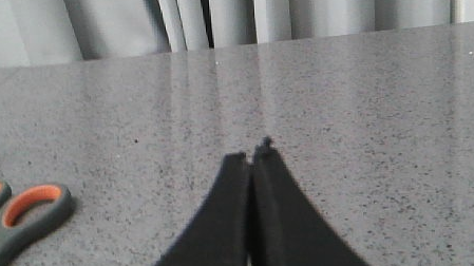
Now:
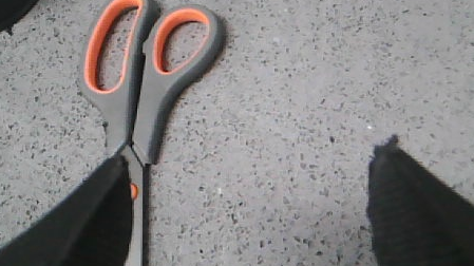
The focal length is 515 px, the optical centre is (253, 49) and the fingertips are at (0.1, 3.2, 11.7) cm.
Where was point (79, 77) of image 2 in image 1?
out of view
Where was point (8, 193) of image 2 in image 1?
out of view
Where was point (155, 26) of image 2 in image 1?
[10, 200]
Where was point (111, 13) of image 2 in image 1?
out of view
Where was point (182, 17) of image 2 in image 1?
[36, 193]
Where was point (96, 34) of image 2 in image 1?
out of view
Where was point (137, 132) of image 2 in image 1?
out of view
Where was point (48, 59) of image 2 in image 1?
out of view
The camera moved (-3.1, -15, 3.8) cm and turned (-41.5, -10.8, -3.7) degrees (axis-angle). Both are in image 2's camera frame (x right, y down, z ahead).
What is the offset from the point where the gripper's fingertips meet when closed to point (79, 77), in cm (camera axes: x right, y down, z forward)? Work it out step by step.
Match in image 1: out of view, so can't triangulate
Depth by eye: about 28.1 cm
Right of the camera = (x - centre x) * depth / focal length = (79 - 253) * 28.1 / 515 = -9.5 cm
Down from the camera = (y - centre y) * depth / focal length = (77 - 49) * 28.1 / 515 = 1.5 cm
From the fingertips = (right, down, depth) - fingertips = (-9.5, 1.5, 28.1) - (0.1, 3.2, 11.7) = (-9.6, -1.7, 16.4) cm
If I closed now, would that point be between the fingertips? no
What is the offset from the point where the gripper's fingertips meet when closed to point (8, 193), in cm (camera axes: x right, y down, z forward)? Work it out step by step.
Match in image 1: out of view, so can't triangulate
Depth by eye: about 26.1 cm
Right of the camera: about -12.2 cm
Down from the camera: about 7.2 cm
From the fingertips = (right, down, depth) - fingertips = (-12.2, 7.2, 26.1) - (0.1, 3.2, 11.7) = (-12.3, 4.0, 14.4) cm
If I closed now, would that point be between the fingertips? no
